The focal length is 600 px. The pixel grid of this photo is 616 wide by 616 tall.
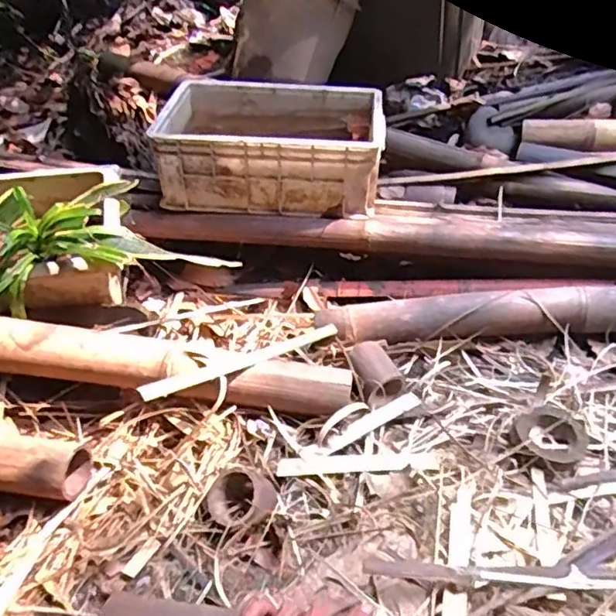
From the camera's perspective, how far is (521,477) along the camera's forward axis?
2.570 feet

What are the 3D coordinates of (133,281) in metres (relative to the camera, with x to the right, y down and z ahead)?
(-0.339, -0.052, 1.165)

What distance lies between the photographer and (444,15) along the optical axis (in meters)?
1.336

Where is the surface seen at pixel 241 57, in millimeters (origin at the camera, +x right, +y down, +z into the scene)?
(-145, -543, 1301)

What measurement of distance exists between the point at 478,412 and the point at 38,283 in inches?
27.50

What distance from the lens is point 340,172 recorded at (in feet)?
3.398

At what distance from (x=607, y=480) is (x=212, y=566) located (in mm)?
516

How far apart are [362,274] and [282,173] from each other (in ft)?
0.847

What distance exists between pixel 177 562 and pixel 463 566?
346 mm

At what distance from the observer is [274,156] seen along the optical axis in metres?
1.025

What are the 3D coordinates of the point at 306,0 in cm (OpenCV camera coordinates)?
(-0.2, -63.3, 123.4)

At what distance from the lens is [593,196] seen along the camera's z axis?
1147 mm

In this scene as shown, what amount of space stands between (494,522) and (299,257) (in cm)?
63.5

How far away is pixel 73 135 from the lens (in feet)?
4.644

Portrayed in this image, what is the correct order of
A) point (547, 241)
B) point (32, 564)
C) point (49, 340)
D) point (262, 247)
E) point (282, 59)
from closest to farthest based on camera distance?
point (32, 564) < point (49, 340) < point (547, 241) < point (262, 247) < point (282, 59)

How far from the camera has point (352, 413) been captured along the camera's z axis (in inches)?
34.54

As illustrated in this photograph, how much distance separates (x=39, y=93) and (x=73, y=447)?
117.6cm

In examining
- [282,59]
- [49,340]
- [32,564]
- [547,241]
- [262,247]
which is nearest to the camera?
[32,564]

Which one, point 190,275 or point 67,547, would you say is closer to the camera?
point 67,547

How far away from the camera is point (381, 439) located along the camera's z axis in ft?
2.845

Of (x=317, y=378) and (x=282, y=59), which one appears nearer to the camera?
(x=317, y=378)

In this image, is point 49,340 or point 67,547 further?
point 49,340

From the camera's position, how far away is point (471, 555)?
681 mm
